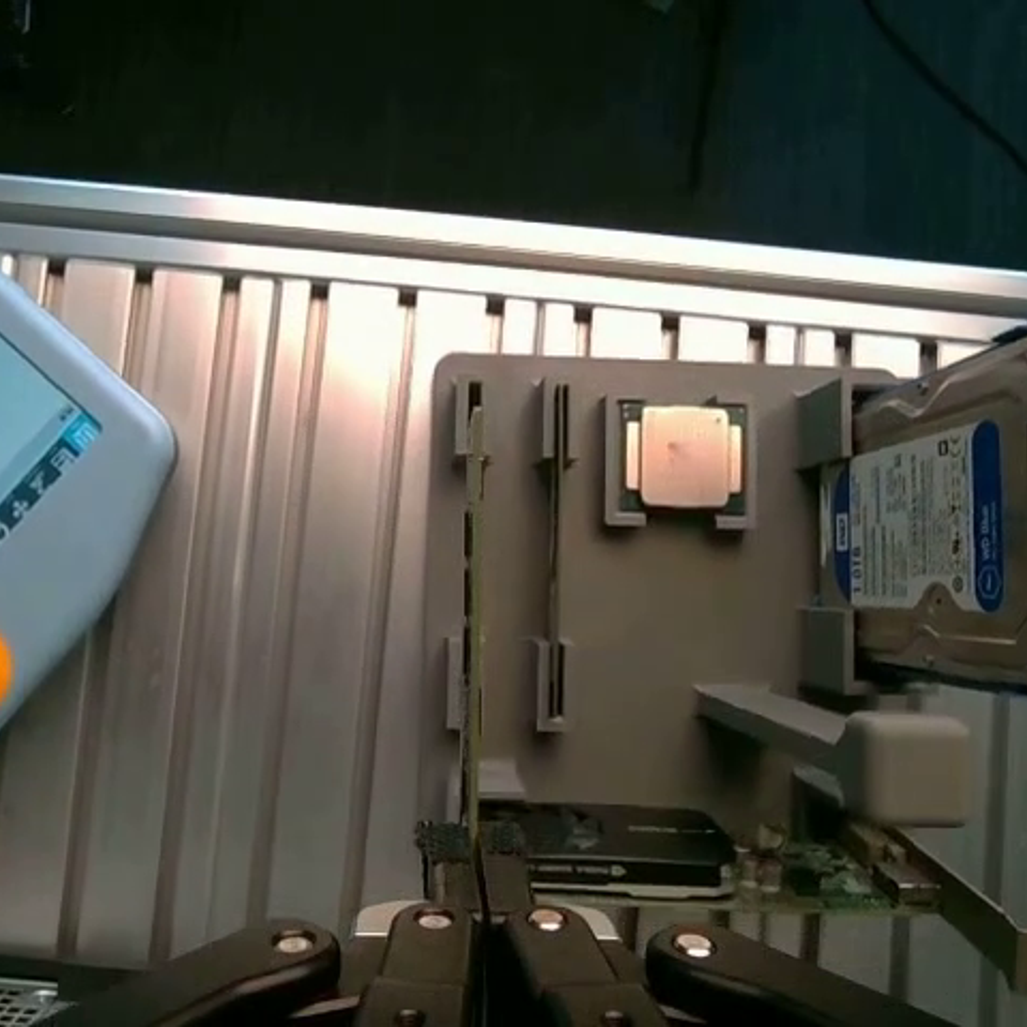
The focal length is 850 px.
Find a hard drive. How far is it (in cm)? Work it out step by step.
Pixel: (959, 561)
Edge pixels: (966, 683), (972, 358)
Size in pixels = √((972 - 966)² + (683 - 358)²) = 325 px
Physical size ≈ 10.3 cm
Distance = focal length · physical size / size in pixels = 850 · 10.3 / 325 = 26.9 cm
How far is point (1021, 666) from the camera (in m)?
0.239
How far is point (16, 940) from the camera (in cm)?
35.4
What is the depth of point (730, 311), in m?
0.383
